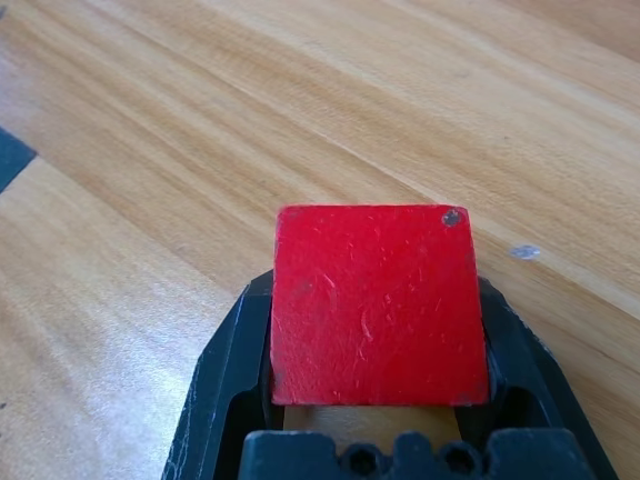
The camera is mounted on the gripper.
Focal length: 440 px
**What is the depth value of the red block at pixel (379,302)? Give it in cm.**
9.0 centimetres.

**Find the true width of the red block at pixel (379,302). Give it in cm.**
4.3 centimetres.

